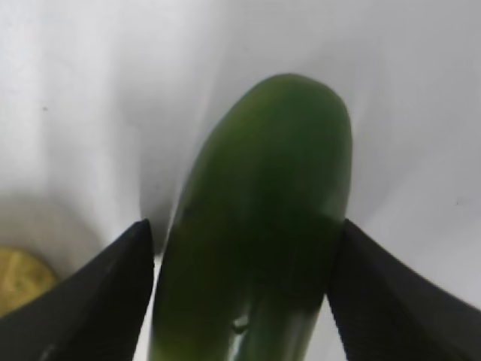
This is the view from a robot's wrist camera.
Q: gripper to the cucumber at (259, 226) move?? left right up down fwd back
In metres, please. Reply in plain English.
A: The TCP reaches the cucumber at (259, 226) after a tool-frame translation of 0.005 metres to the right, 0.020 metres up and 0.019 metres back.
